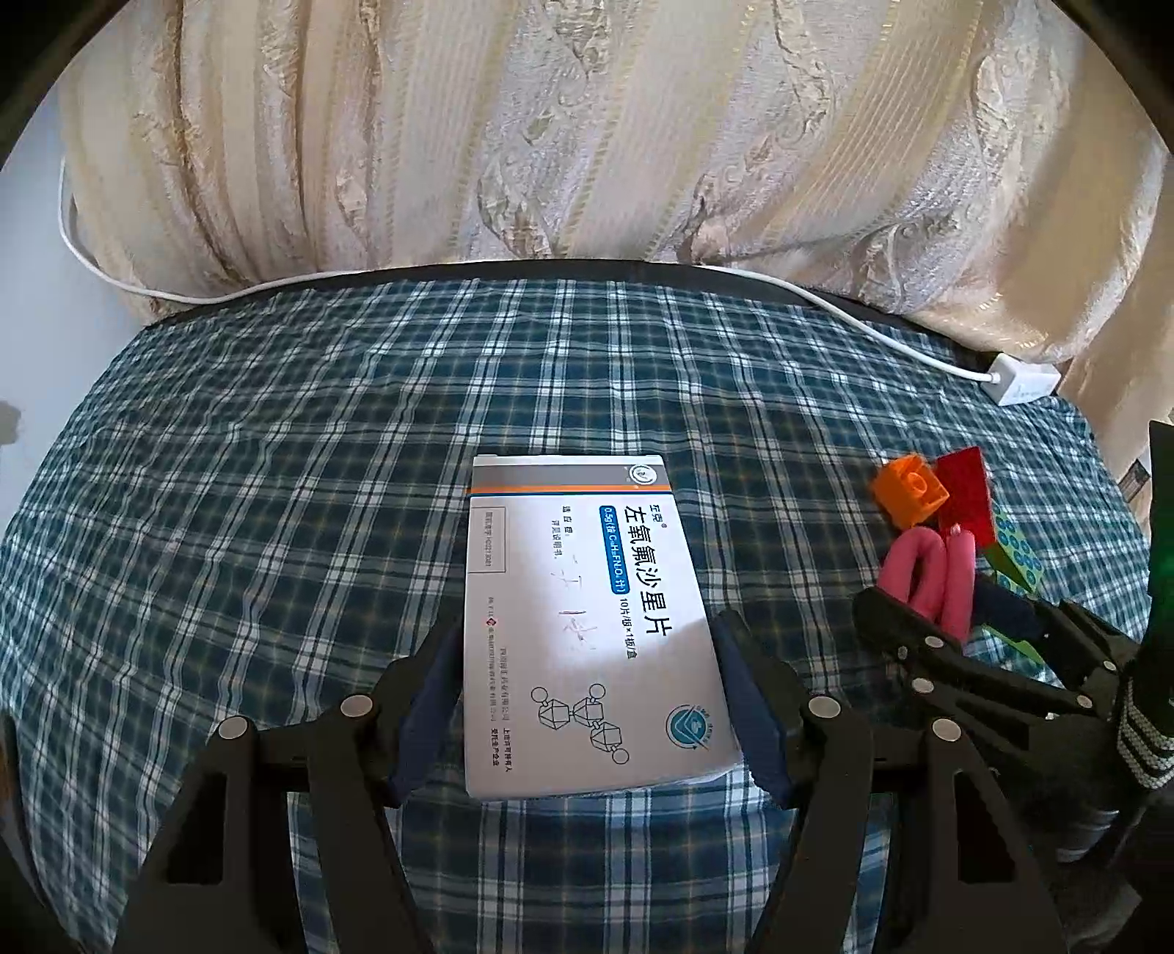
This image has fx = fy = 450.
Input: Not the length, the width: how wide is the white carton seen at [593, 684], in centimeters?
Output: 6.1
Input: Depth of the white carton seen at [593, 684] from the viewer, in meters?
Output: 0.098
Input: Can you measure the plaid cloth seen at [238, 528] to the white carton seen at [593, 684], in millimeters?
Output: 185
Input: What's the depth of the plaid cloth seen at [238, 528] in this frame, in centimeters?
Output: 16.9
